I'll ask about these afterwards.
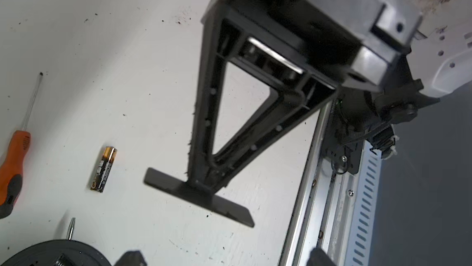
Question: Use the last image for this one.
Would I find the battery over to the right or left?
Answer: left

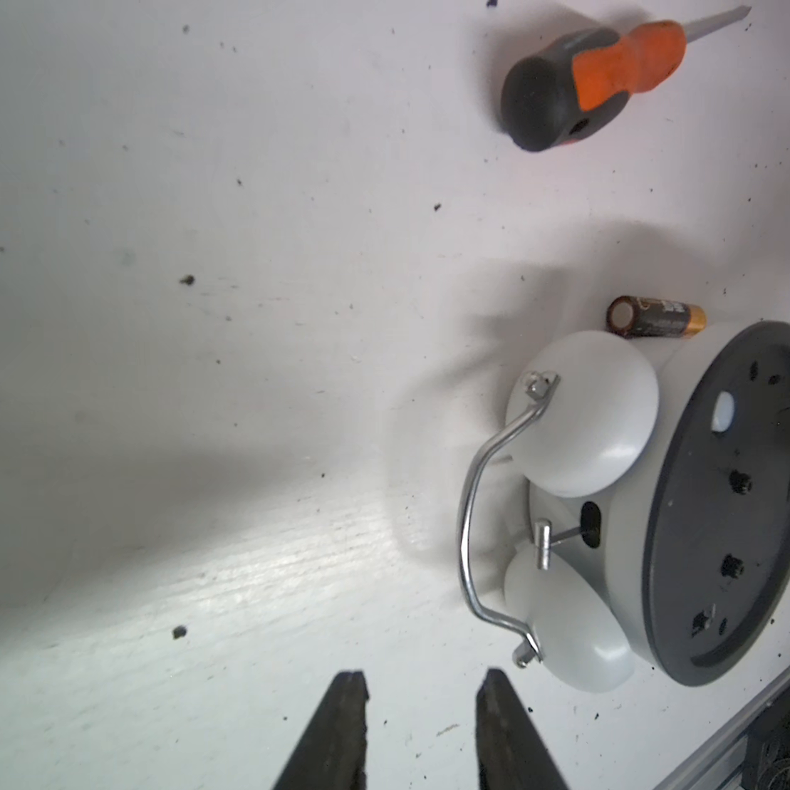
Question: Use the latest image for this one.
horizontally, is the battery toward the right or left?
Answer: right

